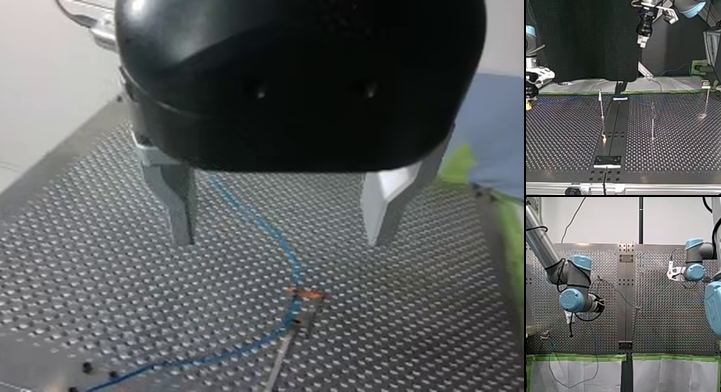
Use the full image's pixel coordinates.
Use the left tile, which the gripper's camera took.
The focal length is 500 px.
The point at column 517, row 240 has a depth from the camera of 91.4 centimeters.
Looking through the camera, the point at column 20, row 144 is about 181.4 centimeters away.
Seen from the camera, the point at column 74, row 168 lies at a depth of 81.6 centimeters.
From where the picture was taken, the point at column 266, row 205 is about 84.6 centimeters away.
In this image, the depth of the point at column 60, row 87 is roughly 164.9 centimeters.
